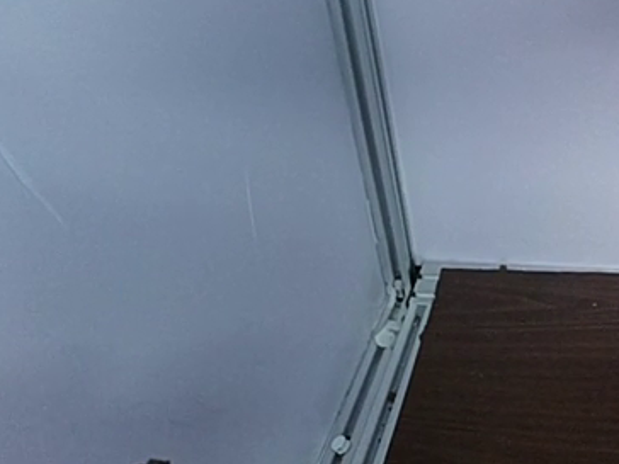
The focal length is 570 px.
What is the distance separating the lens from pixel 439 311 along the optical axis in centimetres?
54.6

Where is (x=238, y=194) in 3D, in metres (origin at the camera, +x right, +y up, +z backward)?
(-0.046, 0.024, -0.372)

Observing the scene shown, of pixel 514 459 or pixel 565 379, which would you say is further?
pixel 565 379

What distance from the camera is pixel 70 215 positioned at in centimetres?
24.4

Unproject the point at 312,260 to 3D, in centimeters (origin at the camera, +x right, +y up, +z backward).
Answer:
(0.2, -2.4, -46.9)

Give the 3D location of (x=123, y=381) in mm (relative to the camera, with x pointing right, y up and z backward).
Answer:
(-96, -75, -274)

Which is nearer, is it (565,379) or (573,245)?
(565,379)

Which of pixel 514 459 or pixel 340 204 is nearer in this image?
pixel 514 459

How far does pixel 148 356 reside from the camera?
29.3cm

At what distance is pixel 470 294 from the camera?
1.818ft

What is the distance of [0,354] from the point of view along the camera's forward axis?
20.9 cm

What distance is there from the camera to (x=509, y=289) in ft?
1.788

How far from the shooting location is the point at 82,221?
0.251 metres

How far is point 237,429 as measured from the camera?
366 mm

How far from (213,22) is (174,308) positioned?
0.171 meters

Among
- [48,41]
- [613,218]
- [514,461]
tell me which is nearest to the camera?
[48,41]

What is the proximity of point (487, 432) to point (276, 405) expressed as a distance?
0.546 ft

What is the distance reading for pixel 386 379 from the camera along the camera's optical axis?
50.0 centimetres

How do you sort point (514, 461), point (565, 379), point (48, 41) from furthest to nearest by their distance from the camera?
point (565, 379), point (514, 461), point (48, 41)

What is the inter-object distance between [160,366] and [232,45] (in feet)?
0.663

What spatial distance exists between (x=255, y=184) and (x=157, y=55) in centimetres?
12.5

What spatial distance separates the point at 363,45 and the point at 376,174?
0.441 ft

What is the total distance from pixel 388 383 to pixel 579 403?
167mm
